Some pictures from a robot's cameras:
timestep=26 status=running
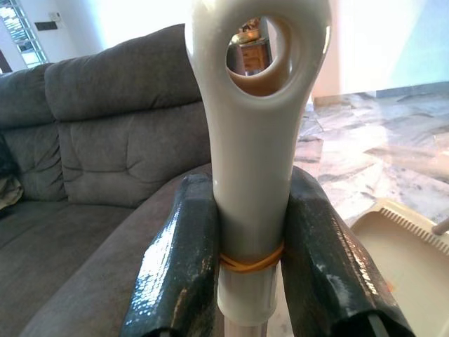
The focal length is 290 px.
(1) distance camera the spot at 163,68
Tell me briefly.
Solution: Close to 820mm.
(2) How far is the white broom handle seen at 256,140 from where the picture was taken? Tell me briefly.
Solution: I'd estimate 62mm.
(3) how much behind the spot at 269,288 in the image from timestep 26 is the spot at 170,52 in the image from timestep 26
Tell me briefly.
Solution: Around 715mm deeper.
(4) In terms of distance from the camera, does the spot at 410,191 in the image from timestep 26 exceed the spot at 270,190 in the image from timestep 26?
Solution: yes
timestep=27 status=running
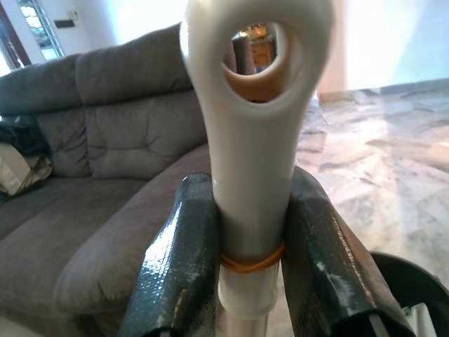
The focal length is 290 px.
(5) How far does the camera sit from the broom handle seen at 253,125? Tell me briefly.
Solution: 59mm, roughly.
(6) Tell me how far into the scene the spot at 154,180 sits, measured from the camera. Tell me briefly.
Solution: Approximately 817mm.
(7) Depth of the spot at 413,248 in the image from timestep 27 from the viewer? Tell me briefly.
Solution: About 1028mm.
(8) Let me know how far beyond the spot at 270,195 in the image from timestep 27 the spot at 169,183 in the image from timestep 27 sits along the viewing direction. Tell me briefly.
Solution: Close to 721mm.
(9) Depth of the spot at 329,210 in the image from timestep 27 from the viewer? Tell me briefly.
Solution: I'd estimate 70mm.
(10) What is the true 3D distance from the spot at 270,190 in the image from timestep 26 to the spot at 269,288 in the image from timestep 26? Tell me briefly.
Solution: Close to 41mm.
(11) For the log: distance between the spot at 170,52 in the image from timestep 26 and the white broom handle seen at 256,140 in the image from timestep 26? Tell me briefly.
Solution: Approximately 829mm.
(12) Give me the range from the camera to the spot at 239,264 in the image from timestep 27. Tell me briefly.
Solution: Roughly 83mm.
